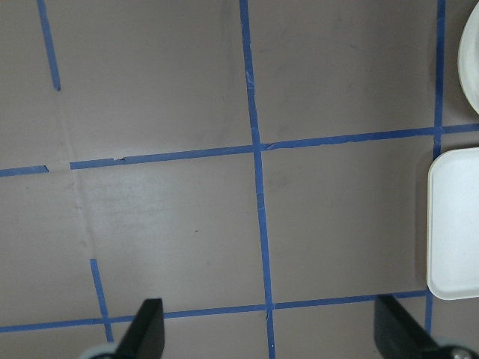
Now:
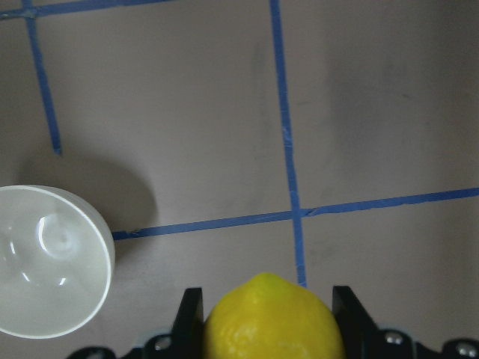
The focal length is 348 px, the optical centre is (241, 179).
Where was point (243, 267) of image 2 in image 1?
[212, 193]
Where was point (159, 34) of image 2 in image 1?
out of view
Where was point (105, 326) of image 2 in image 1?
[96, 240]
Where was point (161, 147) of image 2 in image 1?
[142, 86]
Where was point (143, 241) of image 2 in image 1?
[127, 167]
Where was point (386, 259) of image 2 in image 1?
[334, 190]
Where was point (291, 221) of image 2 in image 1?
[252, 153]
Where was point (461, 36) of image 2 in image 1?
out of view
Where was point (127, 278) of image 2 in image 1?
[114, 199]
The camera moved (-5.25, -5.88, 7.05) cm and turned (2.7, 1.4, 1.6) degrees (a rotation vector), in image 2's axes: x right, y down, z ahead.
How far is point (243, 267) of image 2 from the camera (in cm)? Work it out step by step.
In image 1: (212, 193)
Lens distortion: small
Without the rotation = (212, 193) rotated by (-2.7, -1.4, -1.6) degrees = (204, 210)
Shift in y = 210 - 267 = -57 px
Pixels from centre = 210 - 179 = 31 px
Depth = (focal length * move down - pixels from centre * move ahead) / shift = (348 * (-5.88) - 31 * 7.05) / (-57) = (-2046.24 - 218.55) / (-57) = -2264.79 / (-57) = 39.7 cm
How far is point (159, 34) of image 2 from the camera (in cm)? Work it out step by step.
In image 1: out of view, so can't triangulate
Depth ≈ 34.7 cm
